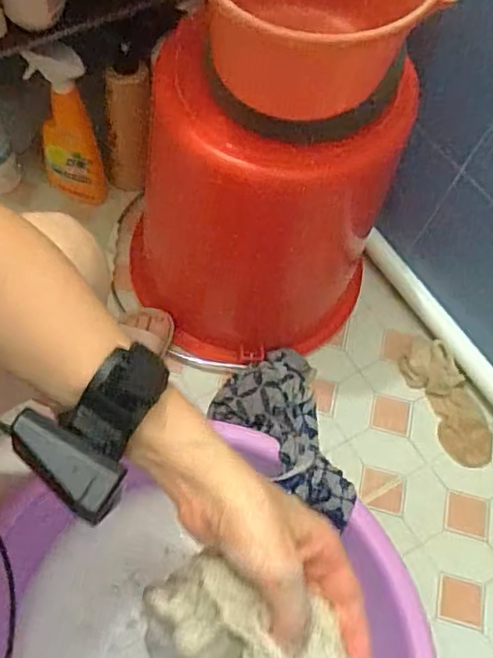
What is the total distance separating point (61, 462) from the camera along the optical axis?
0.305m

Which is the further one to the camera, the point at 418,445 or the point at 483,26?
the point at 418,445

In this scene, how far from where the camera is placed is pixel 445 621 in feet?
2.447

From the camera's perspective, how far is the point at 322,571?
0.342 metres

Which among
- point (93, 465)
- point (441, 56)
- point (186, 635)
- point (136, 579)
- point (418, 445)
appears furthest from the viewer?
point (418, 445)

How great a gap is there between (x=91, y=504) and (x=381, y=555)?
1.312ft

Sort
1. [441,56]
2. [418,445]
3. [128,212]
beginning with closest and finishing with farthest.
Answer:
[441,56] → [418,445] → [128,212]

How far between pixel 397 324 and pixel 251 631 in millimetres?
680

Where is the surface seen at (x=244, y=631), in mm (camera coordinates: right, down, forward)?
(-2, 164, 318)

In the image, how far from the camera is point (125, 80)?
0.816 meters

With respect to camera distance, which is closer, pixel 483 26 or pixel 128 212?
pixel 483 26

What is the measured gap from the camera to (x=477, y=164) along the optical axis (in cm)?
77.3

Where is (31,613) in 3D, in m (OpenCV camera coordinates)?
(-0.250, 0.331, 0.645)

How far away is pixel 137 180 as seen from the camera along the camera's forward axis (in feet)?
3.093

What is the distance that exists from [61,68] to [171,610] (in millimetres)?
667

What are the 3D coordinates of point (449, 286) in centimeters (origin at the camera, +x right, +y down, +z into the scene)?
(28.5, -6.0, 89.9)

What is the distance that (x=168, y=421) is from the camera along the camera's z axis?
317 mm

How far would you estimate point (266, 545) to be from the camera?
0.301 meters

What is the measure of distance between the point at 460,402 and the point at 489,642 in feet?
0.989

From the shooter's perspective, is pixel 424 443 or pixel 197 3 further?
pixel 424 443

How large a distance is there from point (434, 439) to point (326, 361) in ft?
0.583

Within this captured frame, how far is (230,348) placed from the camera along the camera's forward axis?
852 mm

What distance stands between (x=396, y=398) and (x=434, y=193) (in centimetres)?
28.8
